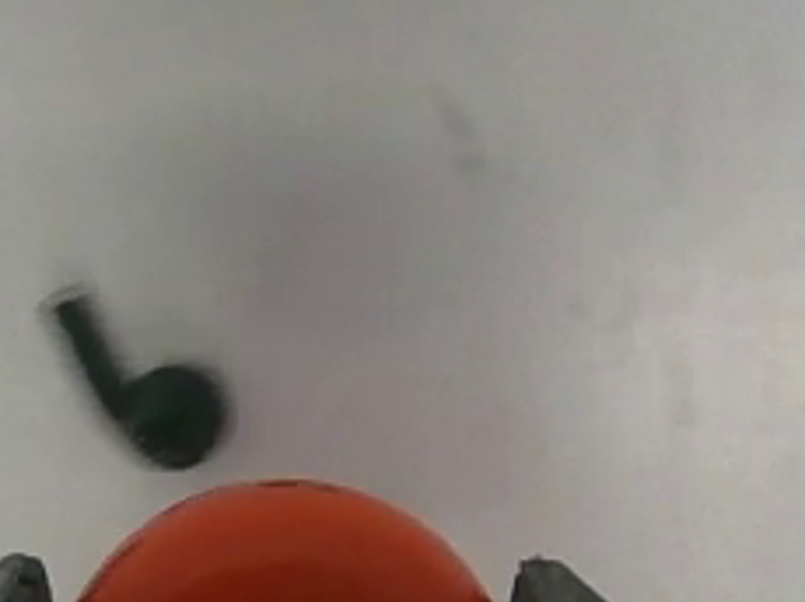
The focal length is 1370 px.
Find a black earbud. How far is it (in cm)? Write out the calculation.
Location: (169, 407)
Endpoints: (61, 297), (214, 450)
Span in pixels = √((214 - 61)² + (450 - 297)²) = 216 px
Physical span ≈ 3.2 cm
Distance from the camera = focal length × physical span / span in pixels = 1370 × 3.2 / 216 = 20.3 cm
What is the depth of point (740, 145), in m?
0.195
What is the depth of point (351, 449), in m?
0.206
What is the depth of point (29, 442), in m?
0.209
